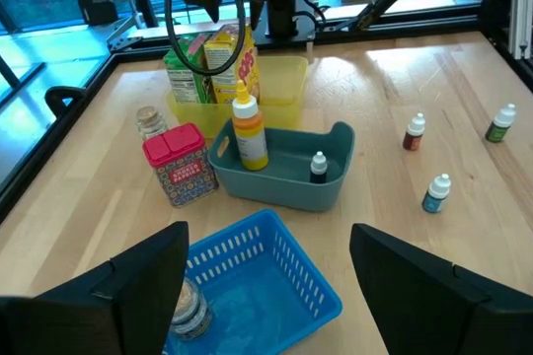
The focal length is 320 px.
Measured across, the red box comes to 6.1 cm.
The length of the red box is about 8.8 cm.
The vector from the yellow squeeze bottle @ <248, 123> to the jar @ <151, 123> has a length of 15.5 cm.
The depth of the yellow squeeze bottle is 36.2 cm.
In this image, the depth of the jar @ <151, 123> is roughly 44.2 cm.
